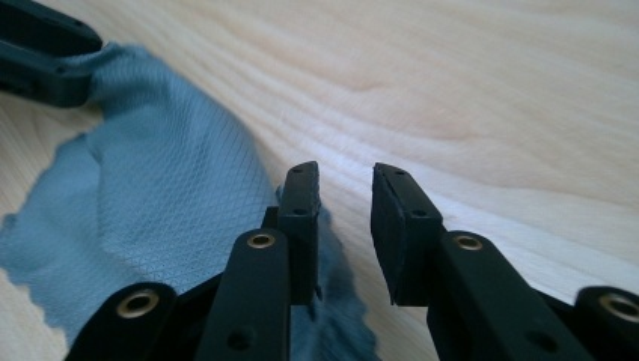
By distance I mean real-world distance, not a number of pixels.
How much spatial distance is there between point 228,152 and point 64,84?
0.267ft

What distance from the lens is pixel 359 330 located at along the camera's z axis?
118mm

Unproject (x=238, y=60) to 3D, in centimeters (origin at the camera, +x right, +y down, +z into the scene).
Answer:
(-4.6, -7.0, 18.9)

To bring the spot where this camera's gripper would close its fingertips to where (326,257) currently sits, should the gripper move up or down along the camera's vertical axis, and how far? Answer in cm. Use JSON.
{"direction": "down", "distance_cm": 2.3}

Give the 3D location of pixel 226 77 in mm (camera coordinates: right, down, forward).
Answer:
(-51, -59, 184)

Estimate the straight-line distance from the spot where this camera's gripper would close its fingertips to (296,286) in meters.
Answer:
0.04

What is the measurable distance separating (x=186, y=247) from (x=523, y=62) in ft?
0.59

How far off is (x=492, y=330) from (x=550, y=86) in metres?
0.15

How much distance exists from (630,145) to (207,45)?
0.22 m

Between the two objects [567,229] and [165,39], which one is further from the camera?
[165,39]

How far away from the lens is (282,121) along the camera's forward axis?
16.5 cm

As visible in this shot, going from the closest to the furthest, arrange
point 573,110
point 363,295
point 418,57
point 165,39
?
point 363,295, point 573,110, point 418,57, point 165,39

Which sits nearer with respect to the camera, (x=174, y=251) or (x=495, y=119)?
(x=174, y=251)

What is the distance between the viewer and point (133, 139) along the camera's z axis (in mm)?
160

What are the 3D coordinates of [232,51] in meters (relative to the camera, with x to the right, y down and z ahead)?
(-0.050, -0.077, 0.193)

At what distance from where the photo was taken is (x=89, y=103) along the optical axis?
0.611 feet

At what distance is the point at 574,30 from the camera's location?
169 millimetres

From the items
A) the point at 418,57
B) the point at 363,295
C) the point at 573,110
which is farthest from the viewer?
the point at 418,57

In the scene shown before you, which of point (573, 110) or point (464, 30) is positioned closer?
point (573, 110)

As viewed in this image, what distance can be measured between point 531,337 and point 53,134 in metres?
0.23

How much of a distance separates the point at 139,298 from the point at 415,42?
17.5cm

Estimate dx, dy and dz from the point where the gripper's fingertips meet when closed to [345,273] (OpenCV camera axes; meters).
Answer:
(0.002, 0.028, 0.016)

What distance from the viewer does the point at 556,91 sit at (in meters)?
0.15

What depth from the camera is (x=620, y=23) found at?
0.17 meters

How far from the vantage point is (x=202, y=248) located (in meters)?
0.12

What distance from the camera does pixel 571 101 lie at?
0.15m

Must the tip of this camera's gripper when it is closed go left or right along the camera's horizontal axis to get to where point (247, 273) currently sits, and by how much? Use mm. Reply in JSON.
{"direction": "left", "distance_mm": 23}
